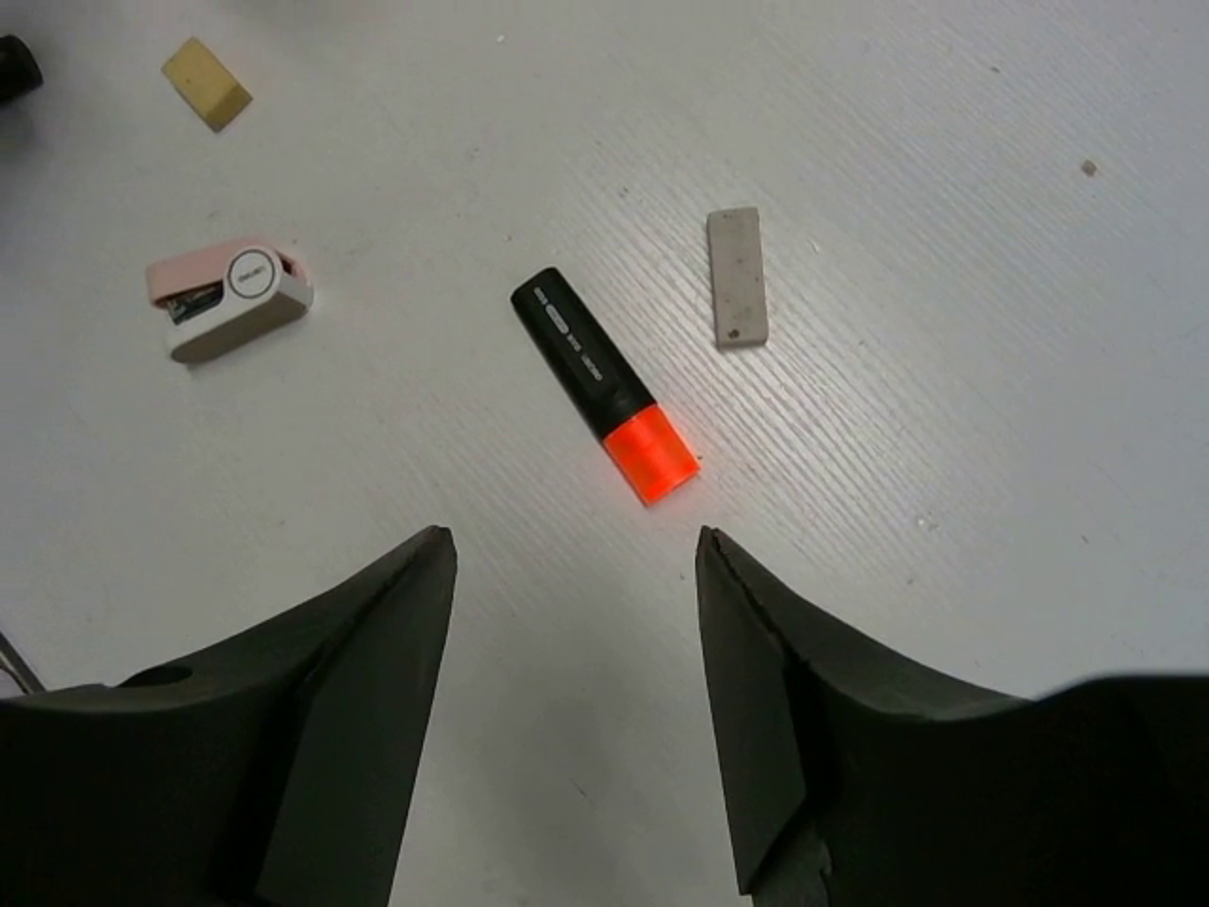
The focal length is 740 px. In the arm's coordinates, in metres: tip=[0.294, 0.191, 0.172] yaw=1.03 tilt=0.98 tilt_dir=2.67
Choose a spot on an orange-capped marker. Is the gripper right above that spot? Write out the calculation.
Orange-capped marker: at (601, 384)
Where the gripper would land: (628, 539)
Offset right in the image ≈ -0.010 m
Offset up in the image ≈ 0.062 m
Image right, in the arm's axes = (cos(yaw), sin(yaw)) = (cos(1.03), sin(1.03)) = (0.515, 0.857)
Image up, in the arm's axes = (-sin(yaw), cos(yaw)) = (-0.857, 0.515)
Move = offset right * image right + offset up * image up = -0.010 * (0.515, 0.857) + 0.062 * (-0.857, 0.515) = (-0.058, 0.023) m
Goal = tip + move = (0.294, 0.191) + (-0.058, 0.023) = (0.236, 0.214) m
Length of the move = sqrt((-0.058)^2 + 0.023^2) = 0.062 m
Lined up (within 0.02 m)? 0.062 >= 0.02, so no
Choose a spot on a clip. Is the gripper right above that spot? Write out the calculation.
Clip: at (233, 301)
Where the gripper would land: (628, 539)
Offset right in the image ≈ -0.163 m
Offset up in the image ≈ 0.096 m
Image right, in the arm's axes = (cos(yaw), sin(yaw)) = (cos(1.03), sin(1.03)) = (0.515, 0.857)
Image up, in the arm's axes = (-sin(yaw), cos(yaw)) = (-0.857, 0.515)
Move = offset right * image right + offset up * image up = -0.163 * (0.515, 0.857) + 0.096 * (-0.857, 0.515) = (-0.166, -0.090) m
Goal = tip + move = (0.294, 0.191) + (-0.166, -0.090) = (0.128, 0.101) m
Length of the move = sqrt((-0.166)^2 + (-0.090)^2) = 0.189 m
Lined up (within 0.02 m)? 0.189 >= 0.02, so no
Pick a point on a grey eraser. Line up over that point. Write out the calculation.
Grey eraser: at (737, 278)
Where the gripper would land: (628, 539)
Offset right in the image ≈ 0.044 m
Offset up in the image ≈ 0.105 m
Image right, in the arm's axes = (cos(yaw), sin(yaw)) = (cos(1.03), sin(1.03)) = (0.515, 0.857)
Image up, in the arm's axes = (-sin(yaw), cos(yaw)) = (-0.857, 0.515)
Move = offset right * image right + offset up * image up = 0.044 * (0.515, 0.857) + 0.105 * (-0.857, 0.515) = (-0.067, 0.092) m
Goal = tip + move = (0.294, 0.191) + (-0.067, 0.092) = (0.227, 0.283) m
Length of the move = sqrt((-0.067)^2 + 0.092^2) = 0.114 m
Lined up before the move (within 0.02 m)? 0.114 >= 0.02, so no
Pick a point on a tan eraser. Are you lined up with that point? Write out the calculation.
Tan eraser: at (204, 80)
Where the gripper would land: (628, 539)
Offset right in the image ≈ -0.190 m
Offset up in the image ≈ 0.202 m
Image right, in the arm's axes = (cos(yaw), sin(yaw)) = (cos(1.03), sin(1.03)) = (0.515, 0.857)
Image up, in the arm's axes = (-sin(yaw), cos(yaw)) = (-0.857, 0.515)
Move = offset right * image right + offset up * image up = -0.190 * (0.515, 0.857) + 0.202 * (-0.857, 0.515) = (-0.271, -0.059) m
Goal = tip + move = (0.294, 0.191) + (-0.271, -0.059) = (0.023, 0.132) m
Length of the move = sqrt((-0.271)^2 + (-0.059)^2) = 0.277 m
Lined up (within 0.02 m)? 0.277 >= 0.02, so no
